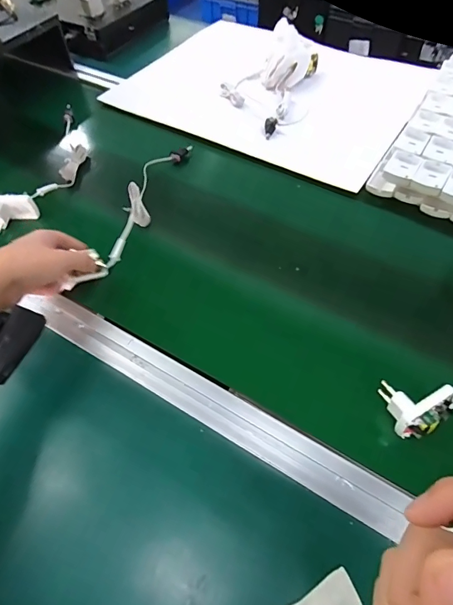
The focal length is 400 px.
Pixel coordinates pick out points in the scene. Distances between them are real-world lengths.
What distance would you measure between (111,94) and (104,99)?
0.020 metres

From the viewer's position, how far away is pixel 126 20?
2.835 ft

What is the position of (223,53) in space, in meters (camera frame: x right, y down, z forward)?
(-0.006, -0.513, 0.831)

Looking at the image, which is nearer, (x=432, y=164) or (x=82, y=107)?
(x=432, y=164)

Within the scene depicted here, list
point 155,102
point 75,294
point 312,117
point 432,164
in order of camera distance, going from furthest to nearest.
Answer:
point 155,102
point 312,117
point 432,164
point 75,294

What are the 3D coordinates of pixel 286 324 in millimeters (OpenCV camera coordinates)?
(80, 29, 540)

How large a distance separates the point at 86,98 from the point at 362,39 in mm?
2147

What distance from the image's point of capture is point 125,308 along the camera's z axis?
0.502 metres

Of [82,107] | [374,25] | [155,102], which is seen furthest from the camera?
[374,25]

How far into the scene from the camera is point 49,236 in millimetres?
457

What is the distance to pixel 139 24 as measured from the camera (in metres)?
0.898

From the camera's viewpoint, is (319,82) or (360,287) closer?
(360,287)

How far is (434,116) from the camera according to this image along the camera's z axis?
64.1 cm

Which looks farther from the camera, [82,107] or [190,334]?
[82,107]

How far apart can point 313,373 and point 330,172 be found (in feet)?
0.995

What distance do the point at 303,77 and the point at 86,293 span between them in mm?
595

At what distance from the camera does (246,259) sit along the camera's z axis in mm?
546

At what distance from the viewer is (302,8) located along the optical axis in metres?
2.353

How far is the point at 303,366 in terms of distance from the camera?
0.528 metres

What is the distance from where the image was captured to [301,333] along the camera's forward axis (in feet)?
1.757

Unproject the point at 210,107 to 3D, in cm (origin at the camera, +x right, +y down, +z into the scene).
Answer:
(-3.0, -35.6, 73.7)

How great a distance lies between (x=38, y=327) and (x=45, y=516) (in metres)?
0.200

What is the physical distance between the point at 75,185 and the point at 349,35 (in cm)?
240.9
